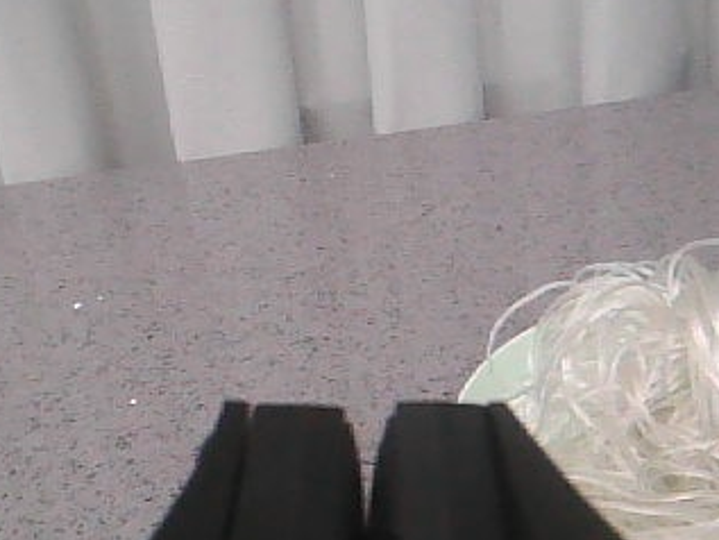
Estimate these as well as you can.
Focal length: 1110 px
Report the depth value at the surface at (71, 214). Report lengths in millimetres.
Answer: about 671 mm
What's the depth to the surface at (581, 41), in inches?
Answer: about 28.5 in
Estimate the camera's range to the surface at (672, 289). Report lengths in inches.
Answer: about 14.2 in
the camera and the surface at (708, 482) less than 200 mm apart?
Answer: no
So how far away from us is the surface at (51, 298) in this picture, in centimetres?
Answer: about 57.9 cm
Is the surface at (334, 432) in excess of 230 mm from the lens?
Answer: no
